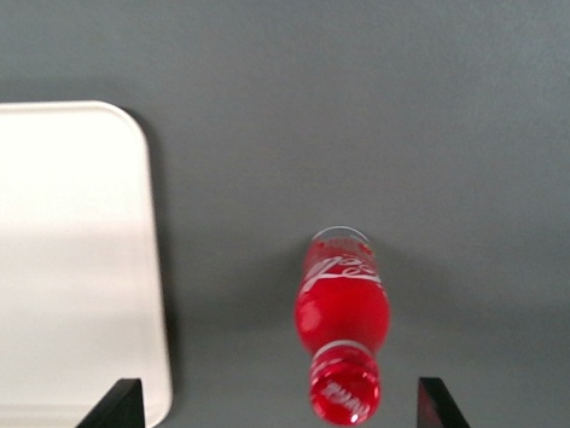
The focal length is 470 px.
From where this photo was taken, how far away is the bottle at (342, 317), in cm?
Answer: 22.3cm
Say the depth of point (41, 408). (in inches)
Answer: 15.7in
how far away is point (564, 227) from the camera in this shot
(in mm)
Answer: 344mm
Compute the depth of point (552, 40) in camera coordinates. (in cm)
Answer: 32.2cm
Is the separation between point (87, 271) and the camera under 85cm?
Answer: yes
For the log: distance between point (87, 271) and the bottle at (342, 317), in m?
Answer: 0.238m
